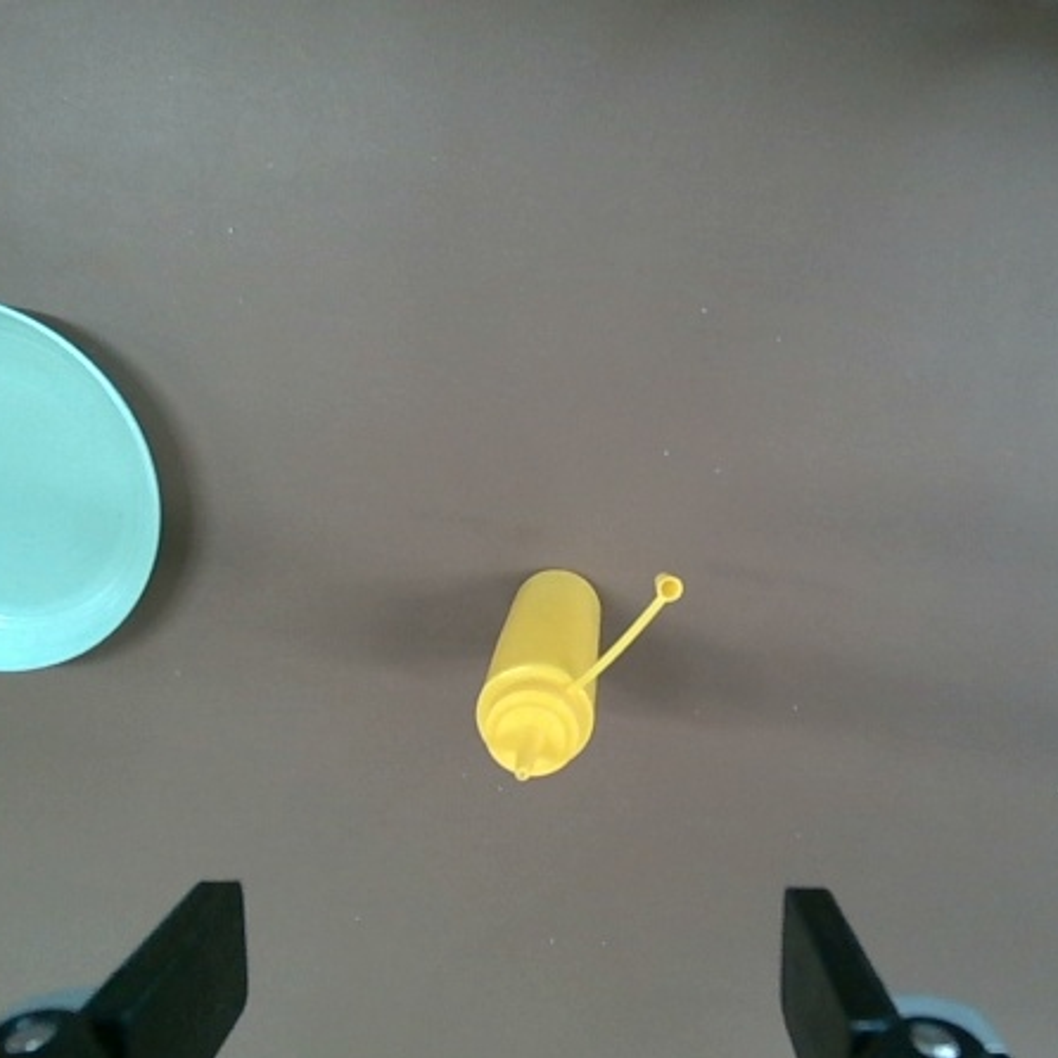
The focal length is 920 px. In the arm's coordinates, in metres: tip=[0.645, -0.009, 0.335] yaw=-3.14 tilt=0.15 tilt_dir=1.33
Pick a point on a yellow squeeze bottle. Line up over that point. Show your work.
Yellow squeeze bottle: pixel (537, 710)
Where the gripper would land: (578, 519)
Offset right in the picture ≈ -0.012 m
Offset up in the picture ≈ -0.044 m
Picture right, in the arm's axes = (cos(yaw), sin(yaw)) = (cos(-3.14), sin(-3.14)) = (-1.000, -0.002)
Picture up, in the arm's axes = (-sin(yaw), cos(yaw)) = (0.002, -1.000)
Move = offset right × picture right + offset up × picture up = -0.012 × (-1.000, -0.002) + (-0.044) × (0.002, -1.000) = (0.012, 0.044) m
New position = tip + move = (0.645, -0.009) + (0.012, 0.044) = (0.657, 0.035) m
Length of the move = √(0.012² + 0.044²) = 0.046 m
Lined up already (within 0.02 m)? 0.046 ≥ 0.02, so no
